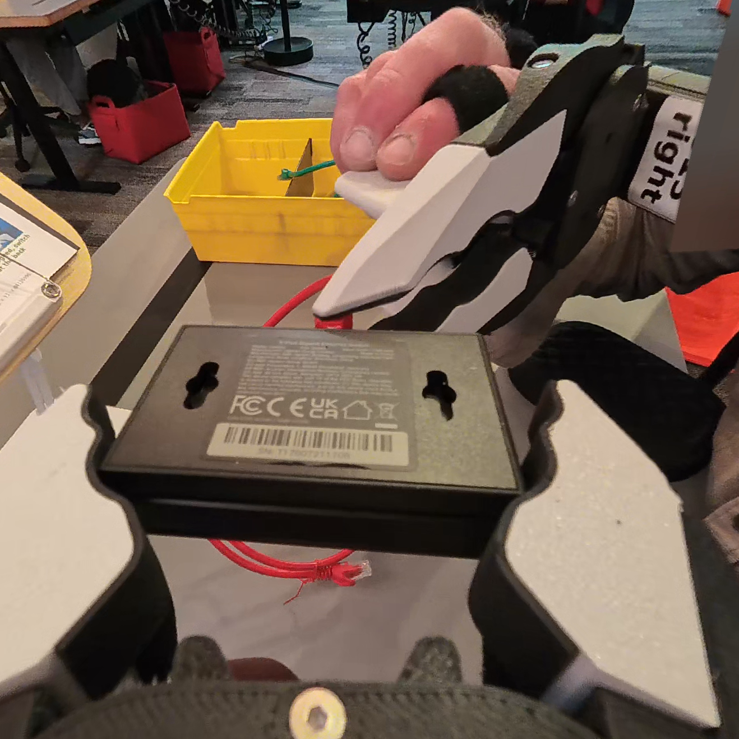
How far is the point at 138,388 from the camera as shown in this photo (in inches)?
18.66

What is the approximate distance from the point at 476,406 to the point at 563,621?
45mm

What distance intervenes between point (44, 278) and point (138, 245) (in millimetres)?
388

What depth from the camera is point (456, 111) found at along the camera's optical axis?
0.159 m

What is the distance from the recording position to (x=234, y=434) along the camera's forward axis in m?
0.089

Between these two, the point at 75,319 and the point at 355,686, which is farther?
the point at 75,319

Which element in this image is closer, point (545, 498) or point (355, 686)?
point (355, 686)

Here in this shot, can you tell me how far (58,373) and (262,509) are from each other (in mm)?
524

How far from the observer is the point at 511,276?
183mm

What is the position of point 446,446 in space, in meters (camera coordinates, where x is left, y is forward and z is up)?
(-0.015, 0.090, -0.016)

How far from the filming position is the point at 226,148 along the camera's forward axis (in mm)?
697

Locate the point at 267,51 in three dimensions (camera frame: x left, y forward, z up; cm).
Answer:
(76.2, 340.1, 225.9)

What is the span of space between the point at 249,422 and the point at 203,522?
23mm

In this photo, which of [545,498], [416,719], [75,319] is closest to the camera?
[416,719]

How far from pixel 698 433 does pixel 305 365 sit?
1.432ft

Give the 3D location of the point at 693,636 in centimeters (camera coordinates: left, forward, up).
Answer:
(-4.3, 6.3, -3.6)

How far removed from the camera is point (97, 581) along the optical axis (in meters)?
0.060

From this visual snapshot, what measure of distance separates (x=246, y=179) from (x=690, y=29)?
419.8 cm

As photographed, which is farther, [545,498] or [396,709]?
[545,498]

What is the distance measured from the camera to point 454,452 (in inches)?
3.51

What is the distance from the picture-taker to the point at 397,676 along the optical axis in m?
0.303

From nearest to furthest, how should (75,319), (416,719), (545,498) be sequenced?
(416,719) < (545,498) < (75,319)

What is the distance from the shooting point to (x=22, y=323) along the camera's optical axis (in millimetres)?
282
